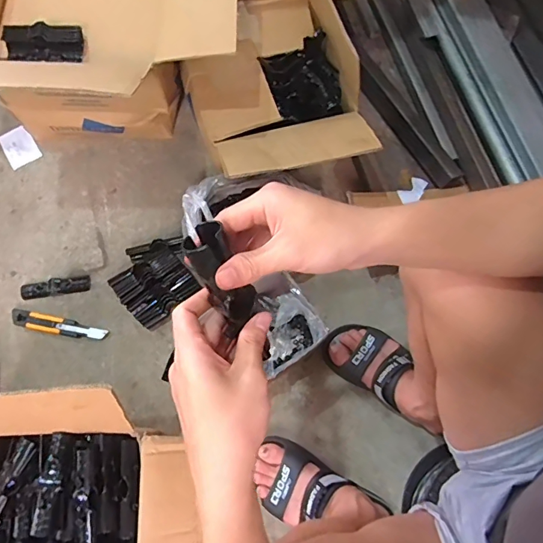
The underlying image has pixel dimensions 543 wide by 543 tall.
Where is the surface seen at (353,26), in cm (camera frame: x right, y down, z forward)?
(19.0, -56.7, 101.7)

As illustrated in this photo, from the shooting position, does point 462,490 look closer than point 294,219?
No

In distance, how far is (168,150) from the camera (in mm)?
947

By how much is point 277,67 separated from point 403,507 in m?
0.826

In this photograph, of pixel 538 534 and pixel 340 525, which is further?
pixel 340 525

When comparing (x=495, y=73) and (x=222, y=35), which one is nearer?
(x=222, y=35)

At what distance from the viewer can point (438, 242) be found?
35.1 centimetres

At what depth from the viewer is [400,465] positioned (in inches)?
30.79

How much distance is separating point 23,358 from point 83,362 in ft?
0.377

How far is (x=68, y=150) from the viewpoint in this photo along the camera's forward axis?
3.115ft

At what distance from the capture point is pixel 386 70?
979 mm

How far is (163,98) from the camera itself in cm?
79.6

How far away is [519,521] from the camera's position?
1.332 feet

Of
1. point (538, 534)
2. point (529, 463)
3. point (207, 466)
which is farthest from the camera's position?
point (529, 463)

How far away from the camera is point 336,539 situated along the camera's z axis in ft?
1.309

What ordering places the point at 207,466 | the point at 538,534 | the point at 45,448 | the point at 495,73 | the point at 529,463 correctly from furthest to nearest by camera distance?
the point at 495,73
the point at 45,448
the point at 529,463
the point at 538,534
the point at 207,466

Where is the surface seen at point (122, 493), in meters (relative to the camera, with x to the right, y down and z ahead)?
(-0.215, 0.320, 0.638)

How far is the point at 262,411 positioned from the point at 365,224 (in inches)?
6.14

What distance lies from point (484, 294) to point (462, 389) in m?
0.135

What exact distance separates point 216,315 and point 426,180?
671 millimetres

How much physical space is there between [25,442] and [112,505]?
162mm

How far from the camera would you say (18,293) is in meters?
0.855

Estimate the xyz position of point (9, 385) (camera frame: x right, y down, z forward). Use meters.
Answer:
(-0.488, 0.212, 0.816)
